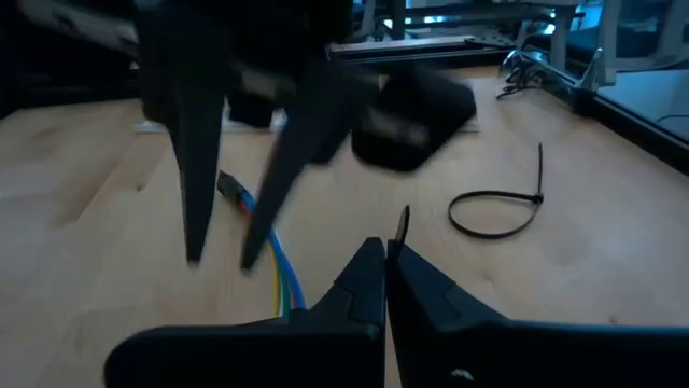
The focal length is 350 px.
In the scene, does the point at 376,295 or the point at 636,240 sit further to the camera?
the point at 636,240

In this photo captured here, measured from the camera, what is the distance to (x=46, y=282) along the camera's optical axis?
24.3 centimetres

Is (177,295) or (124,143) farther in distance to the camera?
(124,143)

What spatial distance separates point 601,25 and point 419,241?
158.4 cm

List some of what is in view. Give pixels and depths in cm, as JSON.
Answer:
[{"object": "spare looped ziptie", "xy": [495, 210], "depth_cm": 28.8}]

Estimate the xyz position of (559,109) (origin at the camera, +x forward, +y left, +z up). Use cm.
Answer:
(43.2, -26.7, 10.8)

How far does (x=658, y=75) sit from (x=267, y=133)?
2230 millimetres

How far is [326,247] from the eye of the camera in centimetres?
26.2

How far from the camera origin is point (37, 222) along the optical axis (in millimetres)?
294

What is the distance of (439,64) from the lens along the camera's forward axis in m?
0.539

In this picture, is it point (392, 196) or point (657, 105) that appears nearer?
point (392, 196)

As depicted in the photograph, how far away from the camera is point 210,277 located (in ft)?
0.796

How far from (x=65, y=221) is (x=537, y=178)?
1.366 feet

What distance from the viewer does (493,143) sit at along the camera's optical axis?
1.217ft

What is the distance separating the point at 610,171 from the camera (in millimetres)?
325

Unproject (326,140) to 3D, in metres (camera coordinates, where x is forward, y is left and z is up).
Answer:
(0.144, 0.007, 0.023)

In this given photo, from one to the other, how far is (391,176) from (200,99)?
0.736 feet

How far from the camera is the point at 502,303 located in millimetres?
218
